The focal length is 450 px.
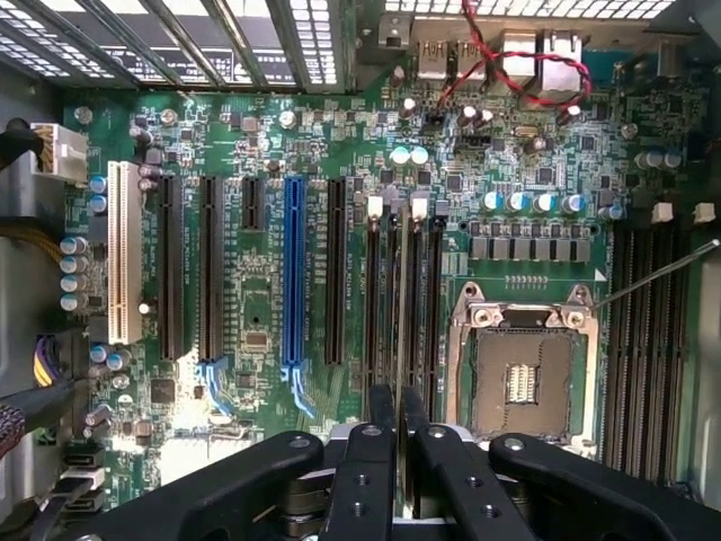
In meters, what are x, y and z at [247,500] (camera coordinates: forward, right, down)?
(0.088, -0.023, 0.045)

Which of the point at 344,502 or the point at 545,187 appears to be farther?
the point at 545,187

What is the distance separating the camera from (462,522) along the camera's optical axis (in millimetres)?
73

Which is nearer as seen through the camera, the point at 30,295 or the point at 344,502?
the point at 344,502

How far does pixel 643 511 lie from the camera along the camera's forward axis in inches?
3.03

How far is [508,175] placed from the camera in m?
0.222

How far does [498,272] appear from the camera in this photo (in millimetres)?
224

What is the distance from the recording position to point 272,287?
22.4 centimetres

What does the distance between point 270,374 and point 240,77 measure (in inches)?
5.93

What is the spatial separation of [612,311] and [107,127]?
0.271 m

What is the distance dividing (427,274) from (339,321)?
50mm

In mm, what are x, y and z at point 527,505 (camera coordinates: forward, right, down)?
(99, 38, 52)

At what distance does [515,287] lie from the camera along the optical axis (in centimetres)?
22.4

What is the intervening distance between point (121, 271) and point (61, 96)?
93 millimetres

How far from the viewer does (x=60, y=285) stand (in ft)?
0.741

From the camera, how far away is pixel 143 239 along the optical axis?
221 millimetres

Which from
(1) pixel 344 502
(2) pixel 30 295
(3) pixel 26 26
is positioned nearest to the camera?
(1) pixel 344 502

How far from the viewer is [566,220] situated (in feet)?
0.732

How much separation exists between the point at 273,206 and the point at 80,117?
10.4 cm

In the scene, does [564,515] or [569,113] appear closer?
[564,515]

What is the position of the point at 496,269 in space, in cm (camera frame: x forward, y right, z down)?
(22.4, 6.9, -0.3)

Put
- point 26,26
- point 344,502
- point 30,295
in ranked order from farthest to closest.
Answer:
point 30,295 → point 26,26 → point 344,502

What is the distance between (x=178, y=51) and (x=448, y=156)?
136 mm
